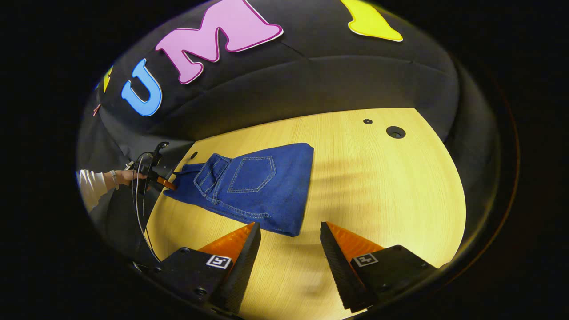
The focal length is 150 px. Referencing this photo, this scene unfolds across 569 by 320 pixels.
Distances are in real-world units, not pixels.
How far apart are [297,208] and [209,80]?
0.488 meters

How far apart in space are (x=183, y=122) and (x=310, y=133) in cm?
60.7

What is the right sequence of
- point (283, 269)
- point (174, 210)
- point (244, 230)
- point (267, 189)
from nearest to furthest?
point (244, 230), point (283, 269), point (267, 189), point (174, 210)

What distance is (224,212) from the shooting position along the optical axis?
1.012ft

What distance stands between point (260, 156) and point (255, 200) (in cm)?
13.8

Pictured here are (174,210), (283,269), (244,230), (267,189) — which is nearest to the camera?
(244,230)

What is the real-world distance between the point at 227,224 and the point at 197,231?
128 mm

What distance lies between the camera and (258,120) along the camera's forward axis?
533 mm

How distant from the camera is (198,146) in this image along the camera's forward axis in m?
0.721

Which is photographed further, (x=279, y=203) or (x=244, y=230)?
(x=279, y=203)

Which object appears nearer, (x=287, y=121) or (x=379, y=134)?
(x=379, y=134)

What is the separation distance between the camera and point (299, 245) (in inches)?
8.38

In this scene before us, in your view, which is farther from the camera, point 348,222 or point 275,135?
point 275,135

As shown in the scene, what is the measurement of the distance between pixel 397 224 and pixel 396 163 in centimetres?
14.5

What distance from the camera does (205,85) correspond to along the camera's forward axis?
1.153 ft

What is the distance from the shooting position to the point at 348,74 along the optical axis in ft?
0.941

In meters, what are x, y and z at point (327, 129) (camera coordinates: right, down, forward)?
(0.123, -0.114, 0.391)

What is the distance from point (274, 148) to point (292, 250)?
276 mm

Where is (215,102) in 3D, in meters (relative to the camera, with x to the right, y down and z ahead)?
(-0.258, -0.257, 0.432)

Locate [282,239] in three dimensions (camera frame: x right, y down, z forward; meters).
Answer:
(-0.005, 0.162, 0.231)

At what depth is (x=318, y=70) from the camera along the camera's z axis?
296mm

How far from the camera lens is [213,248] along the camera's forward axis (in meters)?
0.084

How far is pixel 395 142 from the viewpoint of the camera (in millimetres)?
266
